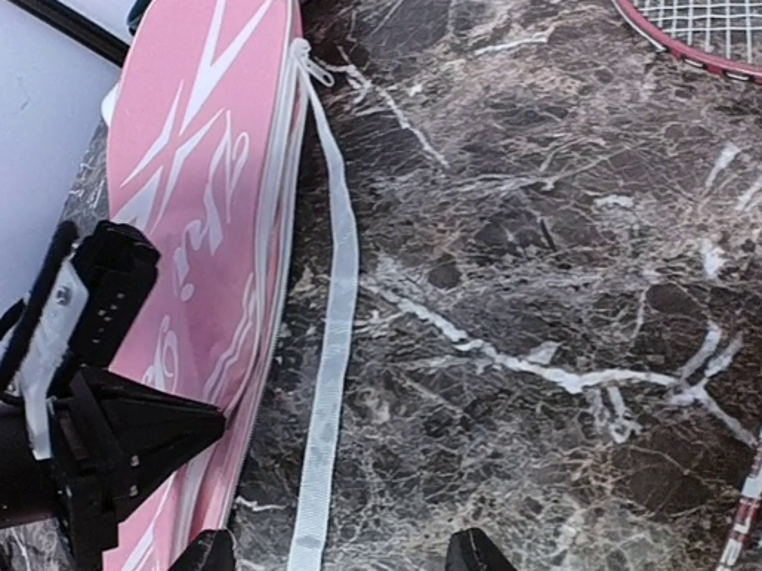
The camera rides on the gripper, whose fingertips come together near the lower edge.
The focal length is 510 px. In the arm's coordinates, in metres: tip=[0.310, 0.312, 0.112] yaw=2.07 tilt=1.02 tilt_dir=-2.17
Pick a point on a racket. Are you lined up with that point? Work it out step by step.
Racket: pixel (709, 0)
Spot straight below the gripper: (506, 526)
Error right in the picture ≈ 0.148 m
Error up in the picture ≈ 0.206 m
Picture right, in the arm's axes = (cos(yaw), sin(yaw)) = (cos(2.07), sin(2.07)) = (-0.479, 0.878)
Picture up, in the arm's axes = (-sin(yaw), cos(yaw)) = (-0.878, -0.479)
Move = error right × picture right + error up × picture up = 0.148 × (-0.479, 0.878) + 0.206 × (-0.878, -0.479) = (-0.252, 0.031) m
Goal = tip + move = (0.310, 0.312) + (-0.252, 0.031) = (0.058, 0.343) m
Distance to move = √((-0.252)² + 0.031²) = 0.254 m
Lined up (within 0.02 m)? 0.254 ≥ 0.02, so no
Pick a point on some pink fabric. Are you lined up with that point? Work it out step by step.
Pink fabric: pixel (201, 95)
Spot straight below the gripper: (506, 526)
Error right in the picture ≈ -0.167 m
Error up in the picture ≈ 0.280 m
Picture right, in the arm's axes = (cos(yaw), sin(yaw)) = (cos(2.07), sin(2.07)) = (-0.479, 0.878)
Picture up, in the arm's axes = (-sin(yaw), cos(yaw)) = (-0.878, -0.479)
Move = error right × picture right + error up × picture up = -0.167 × (-0.479, 0.878) + 0.280 × (-0.878, -0.479) = (-0.166, -0.281) m
Goal = tip + move = (0.310, 0.312) + (-0.166, -0.281) = (0.144, 0.031) m
Distance to move = √((-0.166)² + (-0.281)²) = 0.326 m
Lined up (within 0.02 m)? 0.326 ≥ 0.02, so no
